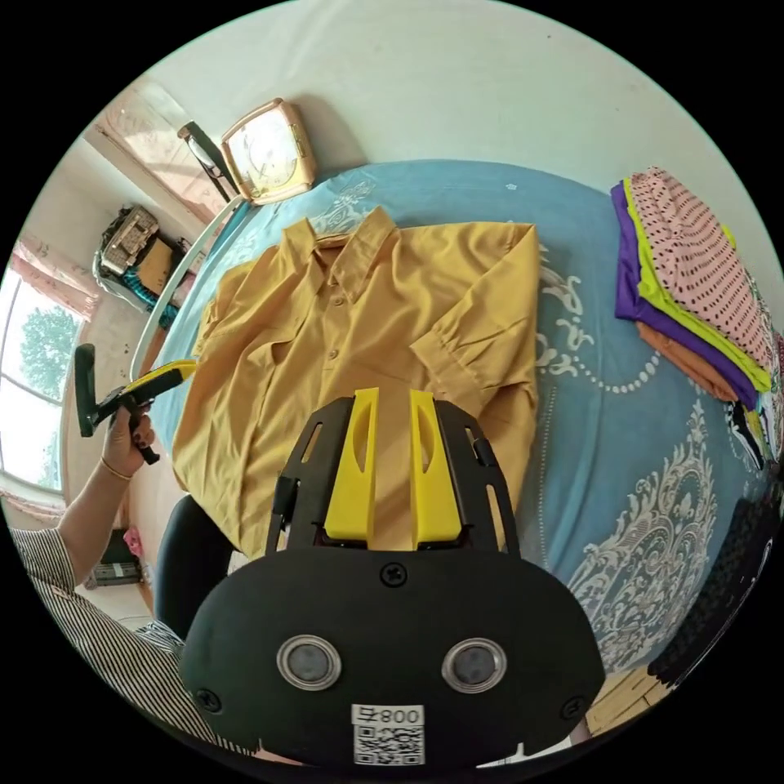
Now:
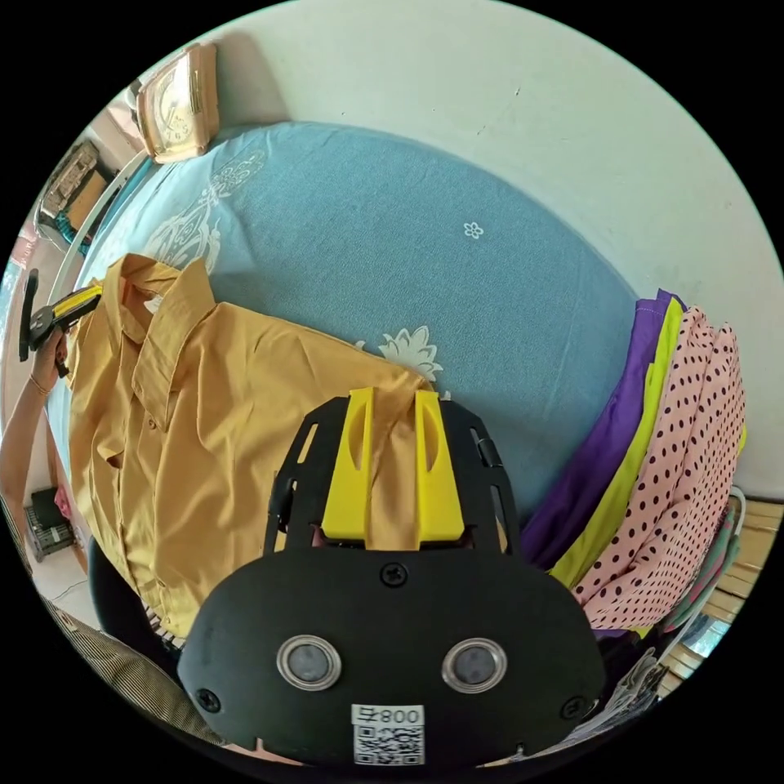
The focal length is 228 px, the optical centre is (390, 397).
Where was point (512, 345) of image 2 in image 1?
[552, 221]
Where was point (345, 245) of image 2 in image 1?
[453, 202]
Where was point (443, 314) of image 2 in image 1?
[514, 216]
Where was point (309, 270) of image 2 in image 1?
[440, 213]
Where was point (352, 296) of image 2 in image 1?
[468, 217]
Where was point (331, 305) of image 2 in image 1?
[459, 221]
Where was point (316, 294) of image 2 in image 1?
[449, 219]
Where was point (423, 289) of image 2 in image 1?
[500, 210]
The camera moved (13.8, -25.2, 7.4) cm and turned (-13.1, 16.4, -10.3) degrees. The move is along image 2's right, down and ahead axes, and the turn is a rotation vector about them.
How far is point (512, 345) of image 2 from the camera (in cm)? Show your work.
Same point in image 1: (552, 221)
Lens distortion: too large to triangulate
Estimated depth ~ 18.1 cm
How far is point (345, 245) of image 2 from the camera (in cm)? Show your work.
Same point in image 1: (453, 202)
Lens distortion: too large to triangulate
Estimated depth ~ 18.0 cm
